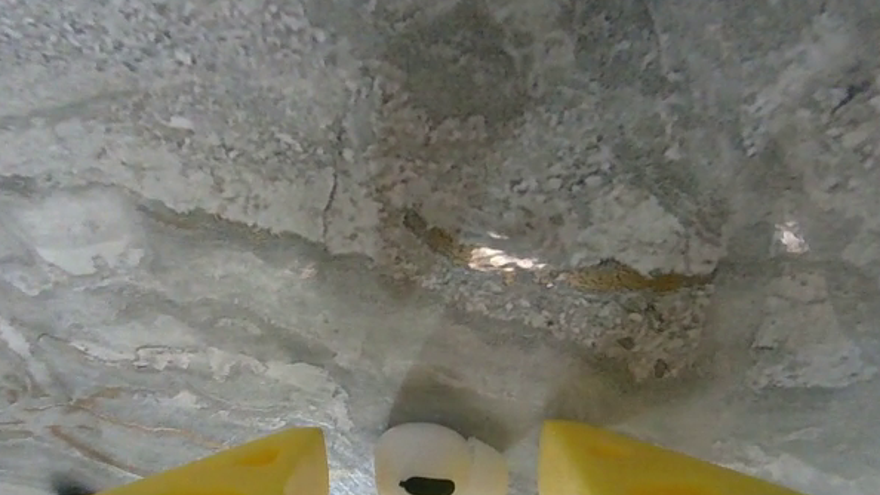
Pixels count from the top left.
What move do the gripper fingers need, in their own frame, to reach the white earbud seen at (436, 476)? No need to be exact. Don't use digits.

Zero millimetres right, one millimetre down, four millimetres back

